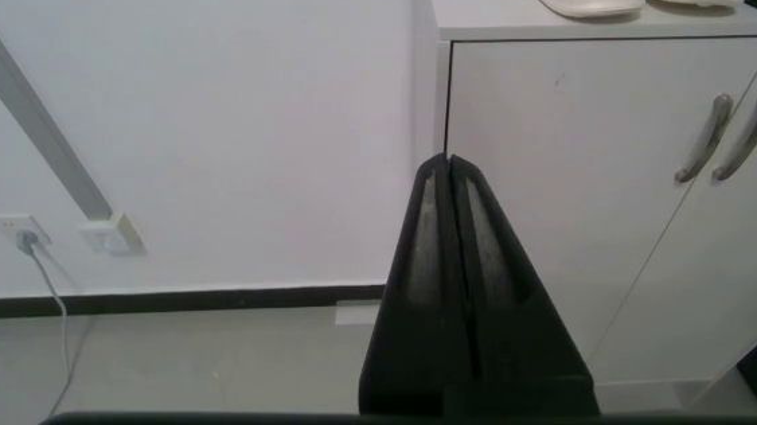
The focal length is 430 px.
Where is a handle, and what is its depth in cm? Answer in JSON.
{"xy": [724, 104], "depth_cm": 32.5}
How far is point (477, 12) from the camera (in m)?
0.29
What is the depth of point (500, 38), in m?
0.28
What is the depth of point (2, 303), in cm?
81.2
